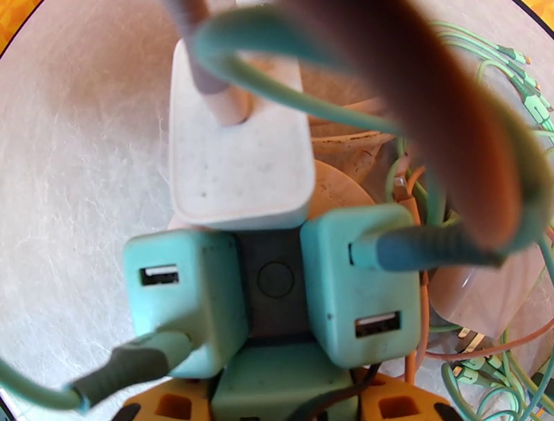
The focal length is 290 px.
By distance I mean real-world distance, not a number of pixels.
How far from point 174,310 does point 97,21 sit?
0.272m

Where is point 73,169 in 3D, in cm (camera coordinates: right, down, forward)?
(-14.5, -3.8, 15.3)

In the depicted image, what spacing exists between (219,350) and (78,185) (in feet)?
0.513

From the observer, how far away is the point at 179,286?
0.068 m

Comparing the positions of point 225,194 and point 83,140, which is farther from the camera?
point 83,140

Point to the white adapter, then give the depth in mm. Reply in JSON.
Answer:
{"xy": [239, 159], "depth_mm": 59}

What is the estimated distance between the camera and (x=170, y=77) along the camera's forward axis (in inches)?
6.04

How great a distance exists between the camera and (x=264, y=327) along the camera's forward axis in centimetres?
10.7

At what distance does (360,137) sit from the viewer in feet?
0.468

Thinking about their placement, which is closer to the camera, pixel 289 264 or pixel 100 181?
pixel 289 264

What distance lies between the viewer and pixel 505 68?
142 millimetres

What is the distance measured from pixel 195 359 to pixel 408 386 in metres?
0.062

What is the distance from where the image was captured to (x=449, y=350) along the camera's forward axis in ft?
0.443

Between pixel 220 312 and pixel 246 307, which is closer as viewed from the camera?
pixel 220 312

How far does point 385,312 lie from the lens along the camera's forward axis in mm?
66

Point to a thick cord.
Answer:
(443,118)

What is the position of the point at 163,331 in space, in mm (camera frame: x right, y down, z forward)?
(-32, 27, 67)

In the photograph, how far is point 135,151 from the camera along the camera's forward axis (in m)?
0.151

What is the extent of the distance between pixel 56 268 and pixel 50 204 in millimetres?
46
